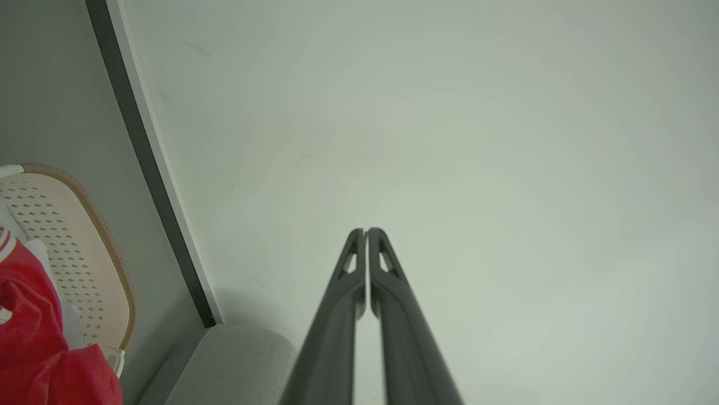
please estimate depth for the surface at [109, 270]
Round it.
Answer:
0.38 meters.
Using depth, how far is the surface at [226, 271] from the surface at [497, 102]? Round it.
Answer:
0.77 meters.
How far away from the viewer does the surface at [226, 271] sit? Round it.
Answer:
0.75 meters.
